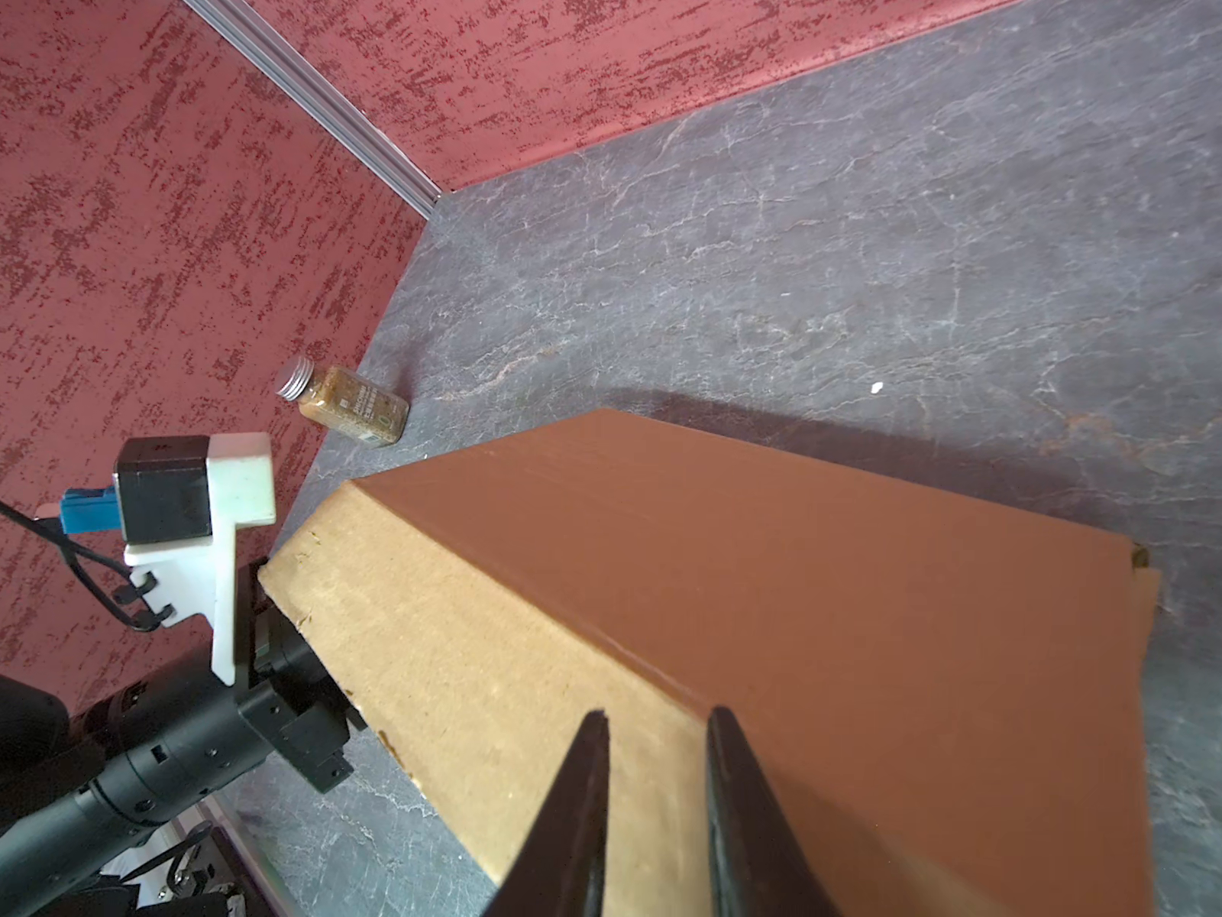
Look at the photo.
distance camera to the spice jar	51.1 cm.
sensor-to-lid distance	48.8 cm.
width of the spice jar in scene	5.9 cm.
